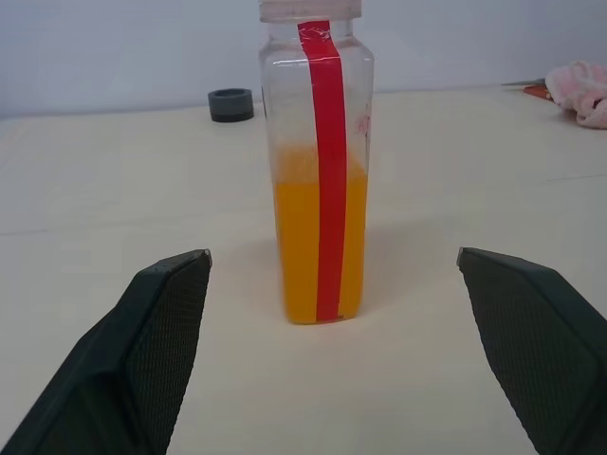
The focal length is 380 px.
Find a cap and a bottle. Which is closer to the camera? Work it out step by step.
Cap: at (230, 104), depth ≈ 54.8 cm
Bottle: at (317, 68), depth ≈ 14.5 cm
Comparison: 14.5 < 54.8
Closer: bottle
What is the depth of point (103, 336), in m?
0.061
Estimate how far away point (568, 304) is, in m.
0.067
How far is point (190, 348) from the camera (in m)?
0.085
